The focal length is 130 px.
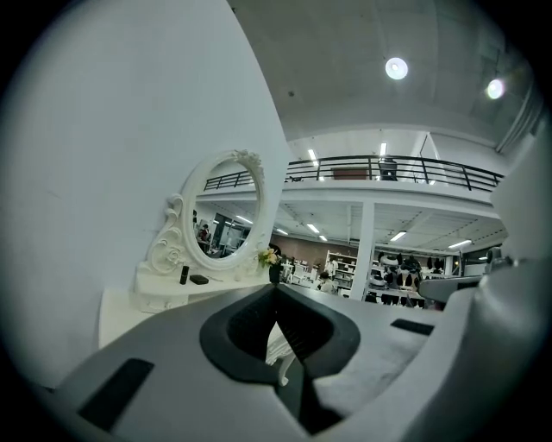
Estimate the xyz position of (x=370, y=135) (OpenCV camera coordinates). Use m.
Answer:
(3.096, -2.799, 3.242)

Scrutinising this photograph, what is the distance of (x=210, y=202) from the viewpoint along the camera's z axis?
609 millimetres

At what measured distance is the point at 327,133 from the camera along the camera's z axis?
3.754 m

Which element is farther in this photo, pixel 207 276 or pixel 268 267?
pixel 268 267

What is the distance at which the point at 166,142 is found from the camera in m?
0.351

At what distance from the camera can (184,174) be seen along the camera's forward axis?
447mm

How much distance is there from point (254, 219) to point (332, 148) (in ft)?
15.341

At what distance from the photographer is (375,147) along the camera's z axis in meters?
3.449

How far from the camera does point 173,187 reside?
42.0 centimetres

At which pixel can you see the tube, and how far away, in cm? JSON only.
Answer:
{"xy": [183, 275], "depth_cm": 42.2}

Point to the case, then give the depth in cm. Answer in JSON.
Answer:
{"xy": [199, 279], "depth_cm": 49.3}

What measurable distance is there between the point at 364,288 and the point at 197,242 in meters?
2.622

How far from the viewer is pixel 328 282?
2898 millimetres

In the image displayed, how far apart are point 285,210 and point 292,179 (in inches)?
45.09

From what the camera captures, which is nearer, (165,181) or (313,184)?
(165,181)

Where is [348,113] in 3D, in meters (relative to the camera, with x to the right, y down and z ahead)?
(2.129, -3.116, 2.851)

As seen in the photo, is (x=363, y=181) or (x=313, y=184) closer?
(x=363, y=181)

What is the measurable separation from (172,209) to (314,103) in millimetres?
4554

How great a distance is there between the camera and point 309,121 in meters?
3.581
